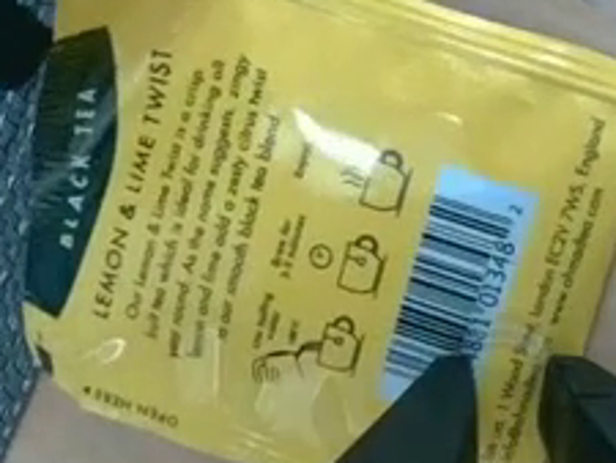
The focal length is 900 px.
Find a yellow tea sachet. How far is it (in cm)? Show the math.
Position in the image: (305, 201)
Endpoints: (34, 123), (594, 323)
Span in pixels = √((594 − 34)² + (323 − 123)²) = 595 px
Real span ≈ 7.9 cm
Distance from the camera = focal length × real span ÷ span in pixels = 900 × 7.9 ÷ 595 = 11.9 cm
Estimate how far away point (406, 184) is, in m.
0.108
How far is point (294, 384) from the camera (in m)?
0.115
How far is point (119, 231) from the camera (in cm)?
11.8
